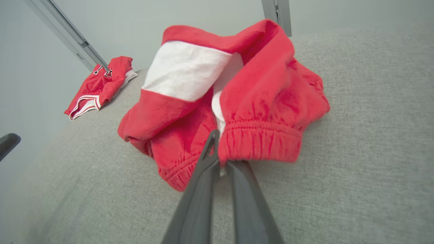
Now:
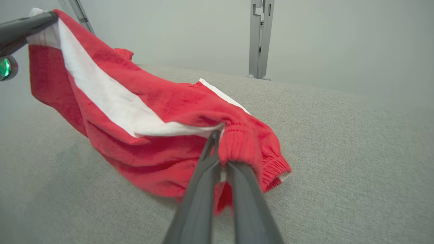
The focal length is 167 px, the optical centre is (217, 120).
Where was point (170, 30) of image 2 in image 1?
[167, 22]
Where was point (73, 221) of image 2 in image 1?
out of view
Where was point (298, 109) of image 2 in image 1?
[385, 54]
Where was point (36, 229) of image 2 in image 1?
out of view
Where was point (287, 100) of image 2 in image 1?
[357, 47]
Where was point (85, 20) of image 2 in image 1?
[86, 44]
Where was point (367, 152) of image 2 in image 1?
out of view
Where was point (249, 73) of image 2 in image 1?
hidden
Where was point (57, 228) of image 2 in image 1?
out of view
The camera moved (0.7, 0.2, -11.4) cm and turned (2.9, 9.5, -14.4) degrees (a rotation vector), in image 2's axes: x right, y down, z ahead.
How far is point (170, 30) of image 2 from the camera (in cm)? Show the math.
In image 1: (167, 22)
Lens distortion: small
Without the rotation = (167, 22) rotated by (-2.9, -9.5, 14.4) degrees = (164, 15)
Shift in y = 15 - 30 = -15 px
Pixels from centre = 15 - 120 = -105 px
Depth = (focal length * move down - pixels from centre * move ahead) / shift = (167 * 0.2 - (-105) * (-11.4)) / (-15) = (33.4 - 1197) / (-15) = -1163.6 / (-15) = 77.6 cm
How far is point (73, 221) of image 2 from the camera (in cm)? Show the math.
In image 1: out of view, so can't triangulate
Depth ~ 21.0 cm
